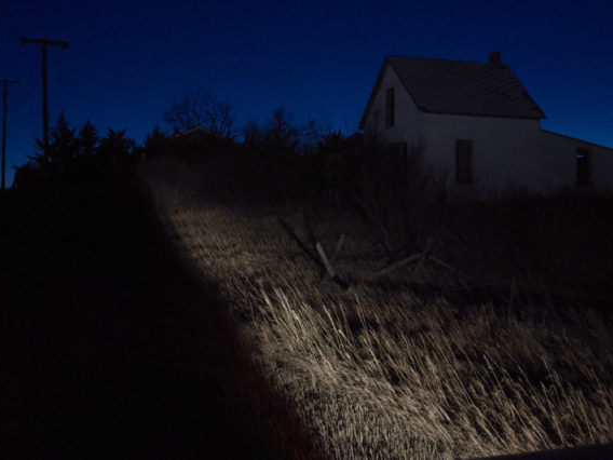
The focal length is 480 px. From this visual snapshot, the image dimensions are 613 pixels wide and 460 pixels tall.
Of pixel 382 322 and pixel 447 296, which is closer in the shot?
pixel 382 322

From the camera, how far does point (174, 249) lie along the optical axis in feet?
31.8

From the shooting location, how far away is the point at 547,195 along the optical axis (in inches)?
643

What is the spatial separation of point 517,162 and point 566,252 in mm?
12151

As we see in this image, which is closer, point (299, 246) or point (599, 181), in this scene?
point (299, 246)

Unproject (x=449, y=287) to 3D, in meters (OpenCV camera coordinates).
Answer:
(2.20, 0.89, 7.40)

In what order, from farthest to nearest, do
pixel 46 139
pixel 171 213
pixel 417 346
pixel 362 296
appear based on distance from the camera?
pixel 46 139, pixel 171 213, pixel 362 296, pixel 417 346

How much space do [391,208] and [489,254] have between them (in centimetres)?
207

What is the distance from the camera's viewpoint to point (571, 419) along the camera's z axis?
326 centimetres

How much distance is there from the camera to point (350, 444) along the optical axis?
3.22 meters

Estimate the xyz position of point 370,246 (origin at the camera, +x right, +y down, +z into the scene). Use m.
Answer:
(1.31, 0.34, 9.83)

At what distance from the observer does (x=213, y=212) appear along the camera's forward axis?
15073 mm

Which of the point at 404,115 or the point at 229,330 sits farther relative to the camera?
the point at 404,115

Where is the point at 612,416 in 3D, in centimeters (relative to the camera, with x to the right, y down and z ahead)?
(205, 125, 322)

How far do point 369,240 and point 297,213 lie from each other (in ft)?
15.3

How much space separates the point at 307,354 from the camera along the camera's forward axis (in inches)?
177

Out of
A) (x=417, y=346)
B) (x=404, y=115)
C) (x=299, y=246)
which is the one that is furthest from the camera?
(x=404, y=115)

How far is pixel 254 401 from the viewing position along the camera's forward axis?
3704 mm

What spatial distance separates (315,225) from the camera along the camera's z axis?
479 inches

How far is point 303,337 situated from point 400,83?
57.7ft

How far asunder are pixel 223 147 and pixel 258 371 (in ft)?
53.7

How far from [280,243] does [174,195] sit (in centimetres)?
695

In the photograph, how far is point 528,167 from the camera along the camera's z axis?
20.0 metres
